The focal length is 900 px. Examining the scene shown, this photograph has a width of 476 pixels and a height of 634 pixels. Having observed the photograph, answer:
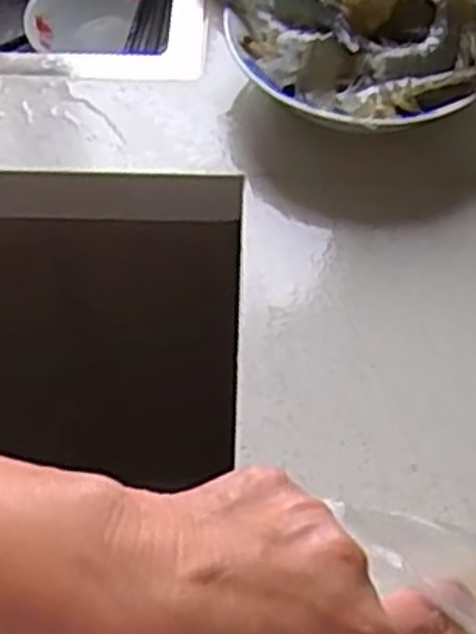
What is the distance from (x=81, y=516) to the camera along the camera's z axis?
0.258 metres

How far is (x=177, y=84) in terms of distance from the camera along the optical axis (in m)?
0.595

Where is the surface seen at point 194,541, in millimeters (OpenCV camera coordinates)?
(-12, 65, 263)

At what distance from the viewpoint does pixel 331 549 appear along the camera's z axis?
27.3 cm

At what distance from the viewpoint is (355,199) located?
21.21 inches

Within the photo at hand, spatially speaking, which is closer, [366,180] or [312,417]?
[312,417]

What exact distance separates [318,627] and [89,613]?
0.065m

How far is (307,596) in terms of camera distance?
26.1 cm

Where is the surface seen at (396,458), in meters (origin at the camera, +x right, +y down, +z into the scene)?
(0.081, 0.072, 0.455)

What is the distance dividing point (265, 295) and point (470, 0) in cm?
23.4

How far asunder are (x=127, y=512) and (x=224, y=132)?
34.8 cm

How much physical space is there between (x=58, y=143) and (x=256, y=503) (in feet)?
1.162

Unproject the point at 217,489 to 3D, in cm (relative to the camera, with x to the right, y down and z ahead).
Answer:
(-0.6, 5.4, 28.7)

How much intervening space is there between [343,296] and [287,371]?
2.30 inches

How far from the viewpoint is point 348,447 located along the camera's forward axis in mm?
460

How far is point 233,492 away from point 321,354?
215 millimetres

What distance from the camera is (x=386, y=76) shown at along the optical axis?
0.529 meters

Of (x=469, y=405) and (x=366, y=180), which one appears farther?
(x=366, y=180)

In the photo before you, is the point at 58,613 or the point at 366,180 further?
the point at 366,180

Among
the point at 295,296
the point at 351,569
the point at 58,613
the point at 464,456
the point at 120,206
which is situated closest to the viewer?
the point at 58,613

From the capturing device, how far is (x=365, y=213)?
21.22 inches

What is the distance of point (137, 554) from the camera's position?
25.4cm

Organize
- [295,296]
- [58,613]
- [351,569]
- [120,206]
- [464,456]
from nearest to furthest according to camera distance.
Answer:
[58,613] → [351,569] → [464,456] → [295,296] → [120,206]
